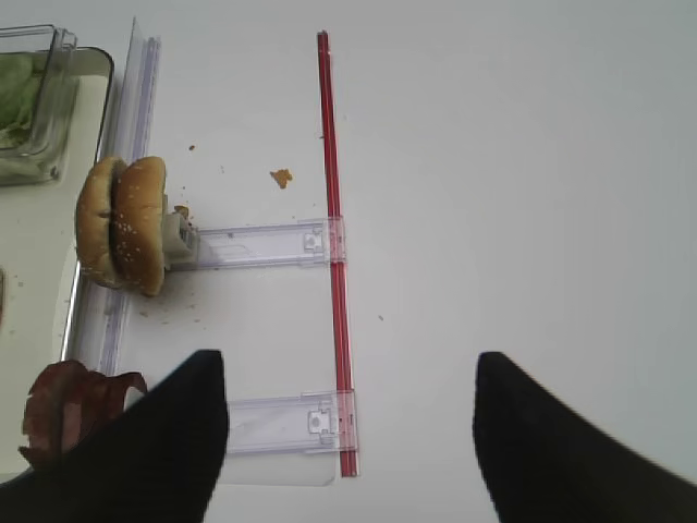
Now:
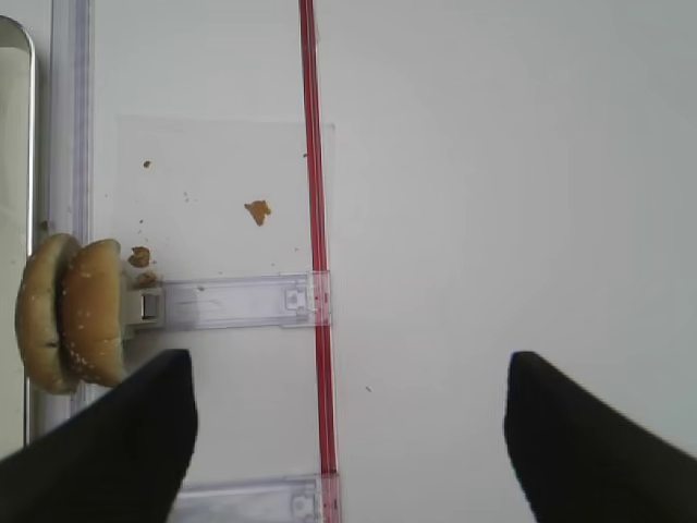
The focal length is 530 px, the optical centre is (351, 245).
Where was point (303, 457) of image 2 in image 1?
[319, 377]
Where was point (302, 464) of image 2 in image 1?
[318, 384]
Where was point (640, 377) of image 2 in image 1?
[646, 301]
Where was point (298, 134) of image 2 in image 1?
[315, 122]
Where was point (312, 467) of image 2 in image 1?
[328, 387]
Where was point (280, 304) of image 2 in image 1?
[299, 246]
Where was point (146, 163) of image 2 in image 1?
[191, 147]
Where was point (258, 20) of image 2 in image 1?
[284, 51]
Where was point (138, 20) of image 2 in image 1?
[193, 55]
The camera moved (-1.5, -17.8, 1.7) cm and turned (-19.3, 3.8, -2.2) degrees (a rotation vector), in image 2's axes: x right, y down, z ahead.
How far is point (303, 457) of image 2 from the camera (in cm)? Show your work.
In image 1: (319, 377)
Lens distortion: small
With the camera's turn undone = (319, 377) rotated by (19.3, -3.8, 2.2) degrees = (283, 194)
Parallax in y = 194 − 457 = -263 px
Pixels from centre = 194 − 245 = -51 px
Depth = (focal length × move down − pixels from centre × move ahead) / parallax = (530 × (-17.8) − (-51) × 1.7) / (-263) = (-9434 − (-86.7)) / (-263) = -9347.3 / (-263) = 35.5 cm
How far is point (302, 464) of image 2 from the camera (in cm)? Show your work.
In image 1: (318, 384)
Lens distortion: small
With the camera's turn undone = (318, 384) rotated by (19.3, -3.8, 2.2) degrees = (282, 201)
Parallax in y = 201 − 464 = -263 px
Pixels from centre = 201 − 245 = -44 px
Depth = (focal length × move down − pixels from centre × move ahead) / parallax = (530 × (-17.8) − (-44) × 1.7) / (-263) = (-9434 − (-74.8)) / (-263) = -9359.2 / (-263) = 35.6 cm
